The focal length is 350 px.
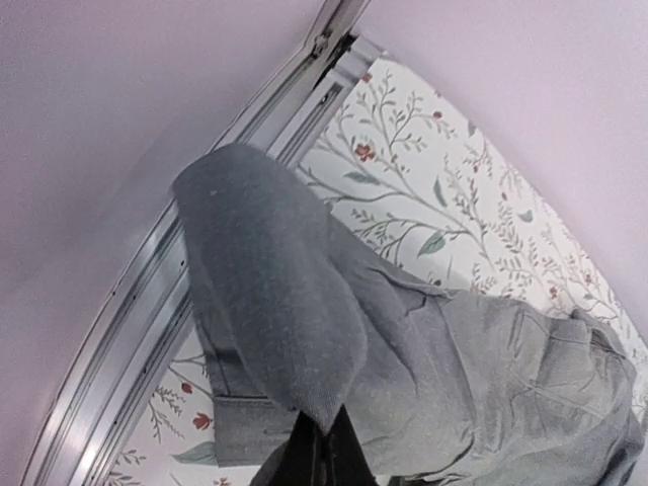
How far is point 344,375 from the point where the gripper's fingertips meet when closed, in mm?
14

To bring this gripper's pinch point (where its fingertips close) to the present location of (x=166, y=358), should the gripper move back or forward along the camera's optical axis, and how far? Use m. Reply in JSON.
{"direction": "forward", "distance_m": 0.097}

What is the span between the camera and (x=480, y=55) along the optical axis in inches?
9.67

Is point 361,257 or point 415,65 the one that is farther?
point 415,65

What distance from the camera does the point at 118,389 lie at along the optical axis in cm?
17.9

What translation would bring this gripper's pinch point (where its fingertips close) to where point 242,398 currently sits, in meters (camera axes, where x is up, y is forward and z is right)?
(-0.050, 0.106, -0.050)

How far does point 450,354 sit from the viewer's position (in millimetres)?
238

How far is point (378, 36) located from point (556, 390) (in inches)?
15.29

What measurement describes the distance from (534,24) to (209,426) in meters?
0.368

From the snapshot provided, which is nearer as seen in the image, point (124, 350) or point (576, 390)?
point (124, 350)

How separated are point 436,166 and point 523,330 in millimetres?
173

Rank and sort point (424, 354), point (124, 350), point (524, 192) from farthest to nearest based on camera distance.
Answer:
point (524, 192), point (424, 354), point (124, 350)

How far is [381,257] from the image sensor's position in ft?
0.810

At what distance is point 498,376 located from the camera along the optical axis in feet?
0.839

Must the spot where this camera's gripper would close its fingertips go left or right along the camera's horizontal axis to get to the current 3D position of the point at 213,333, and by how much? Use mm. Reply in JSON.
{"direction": "left", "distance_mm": 68}

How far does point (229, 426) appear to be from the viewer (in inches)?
7.65

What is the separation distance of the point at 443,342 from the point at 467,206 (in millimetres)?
122

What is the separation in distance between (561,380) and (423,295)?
194mm

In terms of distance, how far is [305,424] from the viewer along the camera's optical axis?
0.253ft

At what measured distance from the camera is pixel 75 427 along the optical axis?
16.5cm

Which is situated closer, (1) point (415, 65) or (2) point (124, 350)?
(2) point (124, 350)

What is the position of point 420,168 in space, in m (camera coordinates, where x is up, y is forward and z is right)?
(0.058, 0.273, 0.082)

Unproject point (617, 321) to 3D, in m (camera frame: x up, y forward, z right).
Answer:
(-0.123, 0.370, 0.438)

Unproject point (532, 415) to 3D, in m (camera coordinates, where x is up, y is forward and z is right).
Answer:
(-0.173, 0.264, 0.206)

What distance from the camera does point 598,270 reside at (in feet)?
1.232

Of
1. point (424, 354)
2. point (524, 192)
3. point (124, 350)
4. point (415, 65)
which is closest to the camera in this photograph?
point (124, 350)

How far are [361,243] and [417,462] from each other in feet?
0.579
